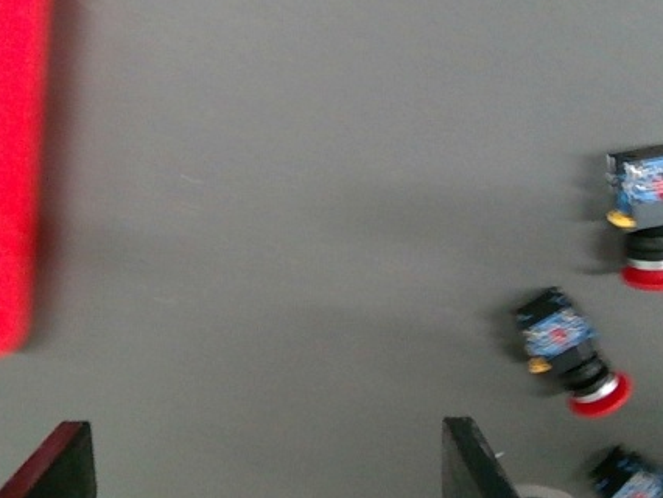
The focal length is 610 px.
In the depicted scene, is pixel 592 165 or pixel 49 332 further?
pixel 49 332

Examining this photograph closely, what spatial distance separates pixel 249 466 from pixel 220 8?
313 millimetres

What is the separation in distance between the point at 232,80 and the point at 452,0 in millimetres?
130

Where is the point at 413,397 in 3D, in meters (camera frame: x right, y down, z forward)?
(0.055, 0.101, 0.415)

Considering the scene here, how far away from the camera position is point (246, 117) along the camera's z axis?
1.162 ft

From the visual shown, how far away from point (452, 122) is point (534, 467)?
0.820ft

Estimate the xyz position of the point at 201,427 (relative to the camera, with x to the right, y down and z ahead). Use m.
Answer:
(-0.093, 0.127, 0.432)

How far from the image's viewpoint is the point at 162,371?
41.8 cm

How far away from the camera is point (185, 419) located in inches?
16.95

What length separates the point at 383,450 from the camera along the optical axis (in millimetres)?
431

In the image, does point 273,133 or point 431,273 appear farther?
point 431,273

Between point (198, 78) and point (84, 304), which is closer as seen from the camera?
point (198, 78)

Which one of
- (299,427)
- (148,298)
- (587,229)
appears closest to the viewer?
(587,229)

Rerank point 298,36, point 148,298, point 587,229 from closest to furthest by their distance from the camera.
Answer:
point 298,36
point 587,229
point 148,298

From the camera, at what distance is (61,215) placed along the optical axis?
14.98 inches

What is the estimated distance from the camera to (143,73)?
0.347 metres

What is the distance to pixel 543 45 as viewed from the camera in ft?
1.092

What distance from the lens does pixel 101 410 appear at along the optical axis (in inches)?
16.99

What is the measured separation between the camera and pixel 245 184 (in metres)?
0.369

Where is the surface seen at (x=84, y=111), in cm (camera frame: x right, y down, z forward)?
(-15.0, -8.3, 35.6)

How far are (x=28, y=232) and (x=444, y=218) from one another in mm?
265

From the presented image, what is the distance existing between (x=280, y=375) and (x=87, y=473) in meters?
0.269

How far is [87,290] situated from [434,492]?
0.282 metres
